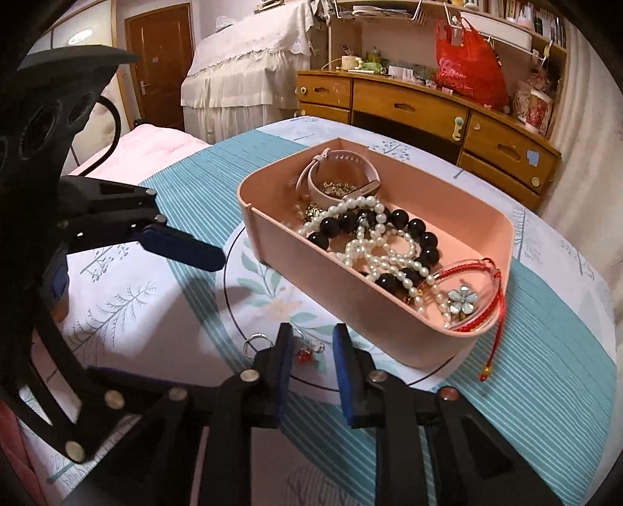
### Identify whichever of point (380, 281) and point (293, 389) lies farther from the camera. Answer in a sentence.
I think point (380, 281).

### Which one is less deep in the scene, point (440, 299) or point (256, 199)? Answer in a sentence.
Point (440, 299) is in front.

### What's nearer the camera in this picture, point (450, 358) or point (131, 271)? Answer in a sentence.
Point (450, 358) is closer.

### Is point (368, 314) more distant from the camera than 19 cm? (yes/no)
no

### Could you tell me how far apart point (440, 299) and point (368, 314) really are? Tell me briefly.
roughly 5.6 cm

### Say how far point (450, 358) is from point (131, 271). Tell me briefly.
About 25.5 cm.

